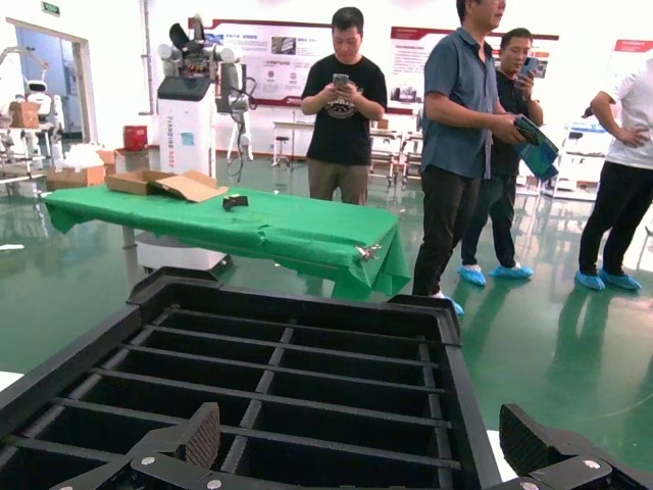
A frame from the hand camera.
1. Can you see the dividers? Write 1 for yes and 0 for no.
1
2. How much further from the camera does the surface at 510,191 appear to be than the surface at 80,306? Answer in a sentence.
It's 0.53 meters deeper.
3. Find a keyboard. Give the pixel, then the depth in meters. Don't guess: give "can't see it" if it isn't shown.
can't see it
